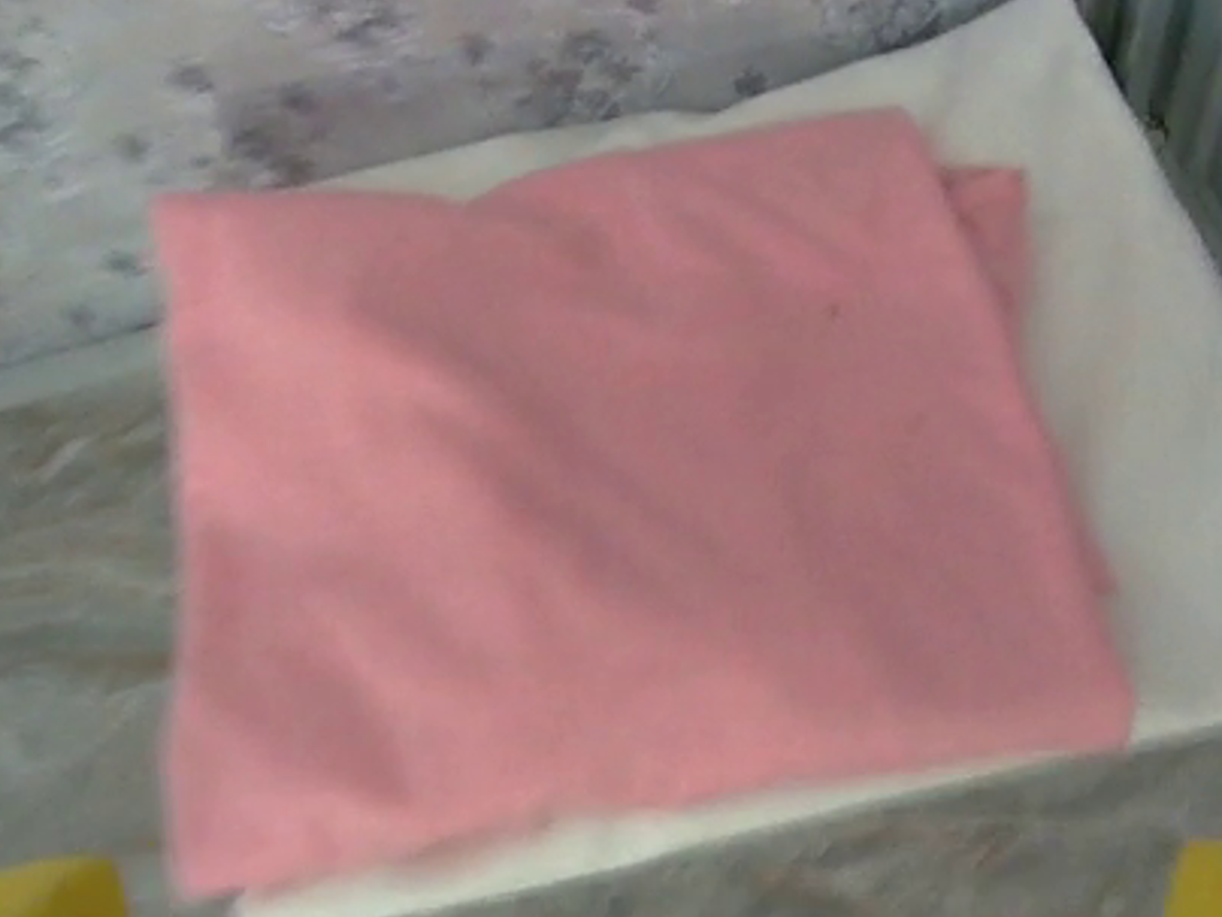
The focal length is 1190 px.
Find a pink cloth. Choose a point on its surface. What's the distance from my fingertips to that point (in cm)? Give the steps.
Where the fingertips would meet: pixel (649, 909), depth ≈ 9.3 cm
Pink cloth: pixel (615, 482), depth ≈ 29.8 cm
Forward = object depth - fingertip depth = 29.8 - 9.3 = 20.5 cm
Right of the fingertips ≈ -0.6 cm
Down from the fingertips ≈ -3.0 cm
Total distance = √(forward² + right² + down²) = √(20.5² + (-0.6)² + (-3.0)²) = 20.7 cm
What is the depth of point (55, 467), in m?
0.397
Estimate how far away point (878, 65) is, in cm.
39.5
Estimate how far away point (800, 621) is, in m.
0.269
